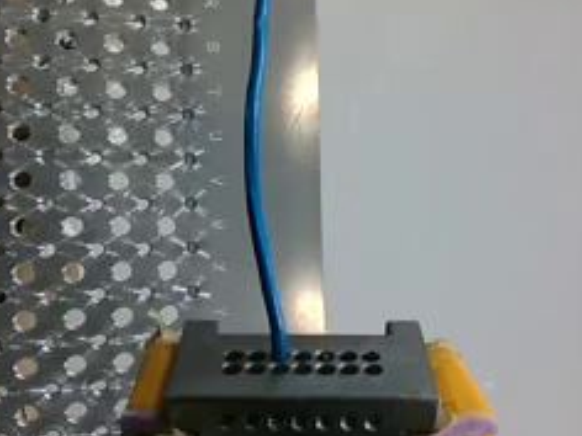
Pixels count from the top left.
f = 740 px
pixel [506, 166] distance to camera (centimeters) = 38
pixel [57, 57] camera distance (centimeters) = 32
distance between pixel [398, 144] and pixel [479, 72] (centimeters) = 6
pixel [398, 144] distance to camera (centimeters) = 37
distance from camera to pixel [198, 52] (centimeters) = 34
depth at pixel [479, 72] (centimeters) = 38
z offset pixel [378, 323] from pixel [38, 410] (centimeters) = 5
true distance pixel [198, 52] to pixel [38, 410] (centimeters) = 17
